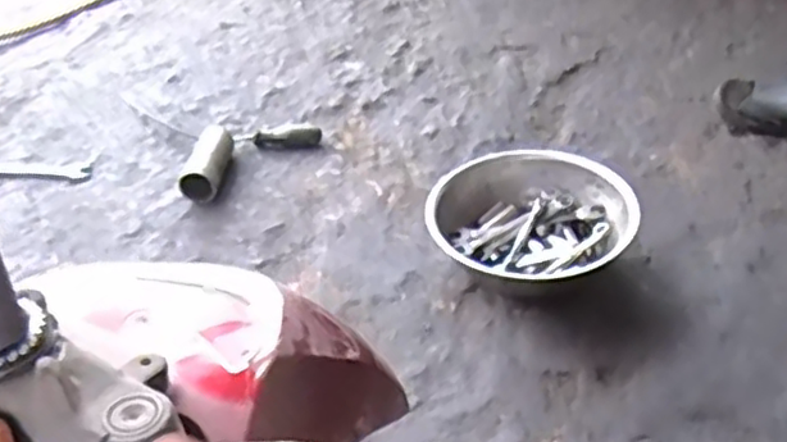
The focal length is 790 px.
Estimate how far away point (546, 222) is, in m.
1.008
